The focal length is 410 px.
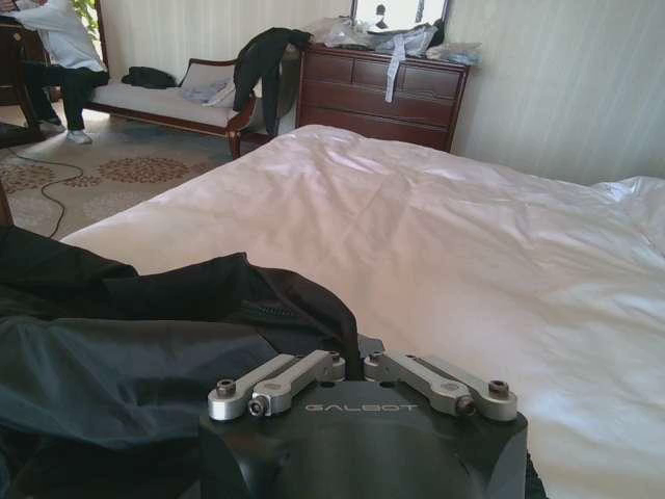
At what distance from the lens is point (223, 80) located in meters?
3.346

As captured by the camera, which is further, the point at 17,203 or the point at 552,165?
the point at 552,165

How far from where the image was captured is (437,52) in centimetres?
267.4

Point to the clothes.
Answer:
(125, 355)

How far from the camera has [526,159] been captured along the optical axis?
315.8cm

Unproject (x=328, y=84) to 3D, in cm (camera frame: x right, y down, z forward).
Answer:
(1.0, -120.8, 291.9)

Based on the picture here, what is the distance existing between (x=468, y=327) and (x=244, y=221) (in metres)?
0.431

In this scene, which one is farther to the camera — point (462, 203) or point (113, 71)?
point (113, 71)

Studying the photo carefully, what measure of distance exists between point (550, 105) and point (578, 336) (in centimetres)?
297.4

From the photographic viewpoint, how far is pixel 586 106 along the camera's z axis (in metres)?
2.892

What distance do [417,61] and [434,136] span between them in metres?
0.503

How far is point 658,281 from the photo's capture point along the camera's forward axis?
73.2 cm

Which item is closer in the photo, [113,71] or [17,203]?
[17,203]

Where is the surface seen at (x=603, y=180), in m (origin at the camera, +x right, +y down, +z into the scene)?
(2.074, -0.544, 3.034)

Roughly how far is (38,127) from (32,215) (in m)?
1.508

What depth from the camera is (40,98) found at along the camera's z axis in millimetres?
3210

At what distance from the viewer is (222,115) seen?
9.696 feet

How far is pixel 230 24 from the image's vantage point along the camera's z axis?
341.4cm
